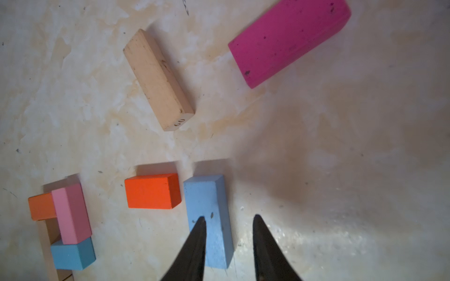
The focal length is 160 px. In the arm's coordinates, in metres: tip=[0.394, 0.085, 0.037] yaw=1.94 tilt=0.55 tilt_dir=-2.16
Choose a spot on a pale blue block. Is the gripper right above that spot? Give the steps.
Pale blue block: pixel (205, 196)
Spot straight below the gripper: (238, 208)
Gap right in the picture ≈ -0.020 m
Gap up in the picture ≈ 0.012 m
Picture right, in the arm's axes = (cos(yaw), sin(yaw)) = (cos(1.94), sin(1.94)) = (-0.361, 0.933)
Picture up, in the arm's axes = (-sin(yaw), cos(yaw)) = (-0.933, -0.361)
Move = gap right × picture right + gap up × picture up = -0.020 × (-0.361, 0.933) + 0.012 × (-0.933, -0.361) = (-0.004, -0.023) m
Goal = tip + move = (0.394, 0.085) + (-0.004, -0.023) = (0.390, 0.062) m
Length of the move = √((-0.004)² + (-0.023)²) = 0.023 m
Lined up (within 0.02 m)? 0.023 ≥ 0.02, so no
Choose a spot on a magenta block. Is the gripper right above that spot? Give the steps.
Magenta block: pixel (72, 218)
Spot straight below the gripper: (238, 208)
Gap right in the picture ≈ -0.187 m
Gap up in the picture ≈ -0.034 m
Picture right, in the arm's axes = (cos(yaw), sin(yaw)) = (cos(1.94), sin(1.94)) = (-0.361, 0.933)
Picture up, in the arm's axes = (-sin(yaw), cos(yaw)) = (-0.933, -0.361)
Move = gap right × picture right + gap up × picture up = -0.187 × (-0.361, 0.933) + (-0.034) × (-0.933, -0.361) = (0.099, -0.162) m
Goal = tip + move = (0.394, 0.085) + (0.099, -0.162) = (0.493, -0.077) m
Length of the move = √(0.099² + (-0.162)²) = 0.190 m
Lined up (within 0.02 m)? 0.190 ≥ 0.02, so no
